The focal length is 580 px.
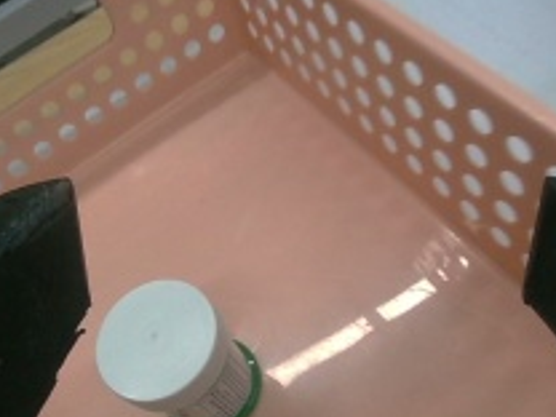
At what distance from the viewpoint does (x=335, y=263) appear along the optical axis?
0.238 m

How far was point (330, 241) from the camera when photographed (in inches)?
9.60

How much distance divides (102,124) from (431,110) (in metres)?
0.169

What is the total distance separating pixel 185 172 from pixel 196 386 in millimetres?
134

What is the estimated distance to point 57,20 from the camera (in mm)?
258

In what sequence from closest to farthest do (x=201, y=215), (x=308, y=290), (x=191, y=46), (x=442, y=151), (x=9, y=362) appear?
(x=9, y=362) → (x=442, y=151) → (x=308, y=290) → (x=201, y=215) → (x=191, y=46)

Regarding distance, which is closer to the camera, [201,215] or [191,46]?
[201,215]

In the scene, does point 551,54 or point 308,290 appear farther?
point 551,54

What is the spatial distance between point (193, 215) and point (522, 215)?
144 millimetres

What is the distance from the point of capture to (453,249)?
0.747ft

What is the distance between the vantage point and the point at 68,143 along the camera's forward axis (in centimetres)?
28.9

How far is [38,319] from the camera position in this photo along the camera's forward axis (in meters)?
0.085

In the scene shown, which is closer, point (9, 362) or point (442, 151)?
point (9, 362)

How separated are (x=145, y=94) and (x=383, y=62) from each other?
138mm

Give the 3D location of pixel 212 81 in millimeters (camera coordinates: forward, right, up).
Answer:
(310, -34, 66)

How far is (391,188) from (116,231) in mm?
129

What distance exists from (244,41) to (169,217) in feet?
0.343

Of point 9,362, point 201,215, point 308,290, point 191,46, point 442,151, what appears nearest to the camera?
point 9,362

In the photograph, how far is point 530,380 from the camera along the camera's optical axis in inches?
7.67

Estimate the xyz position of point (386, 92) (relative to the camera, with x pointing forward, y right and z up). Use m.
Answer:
(0.218, 0.040, 0.043)

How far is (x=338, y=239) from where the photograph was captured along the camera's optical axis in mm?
244

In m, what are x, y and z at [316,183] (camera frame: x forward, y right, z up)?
(0.262, 0.017, 0.011)

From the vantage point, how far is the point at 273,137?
282 millimetres
